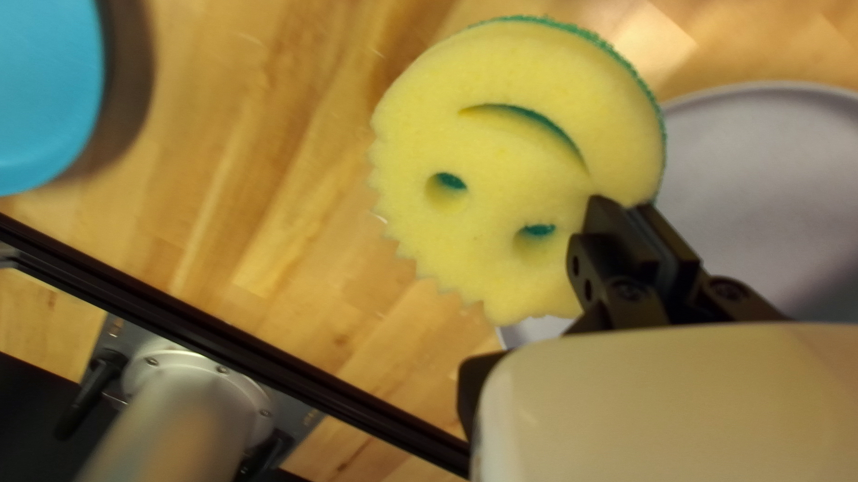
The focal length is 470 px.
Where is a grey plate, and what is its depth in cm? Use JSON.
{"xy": [759, 178], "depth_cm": 25.5}
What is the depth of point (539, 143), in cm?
13.9
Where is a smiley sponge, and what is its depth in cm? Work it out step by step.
Location: (501, 215)
Edges: (434, 279), (589, 32)
Apparent size = sqrt((589 - 434)^2 + (279 - 32)^2) = 292 px
Actual size: about 9.4 cm
Distance = focal length * actual size / apparent size = 470 * 9.4 / 292 = 15.1 cm
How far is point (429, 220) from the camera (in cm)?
16.1
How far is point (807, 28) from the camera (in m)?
0.216
